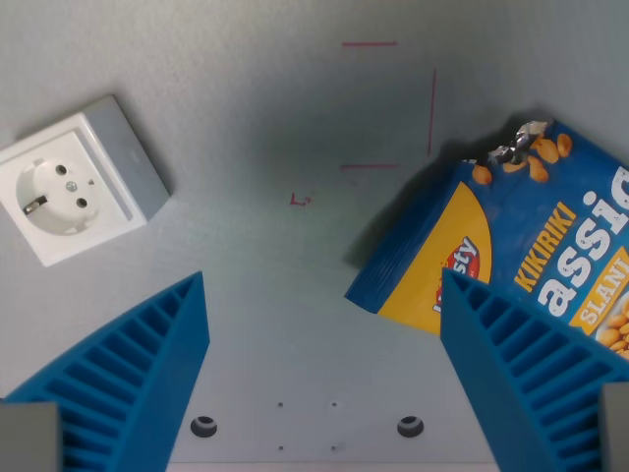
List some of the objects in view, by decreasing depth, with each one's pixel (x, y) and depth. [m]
- blue peanut snack bag: [542, 218], 0.313 m
- white power socket: [85, 180], 0.304 m

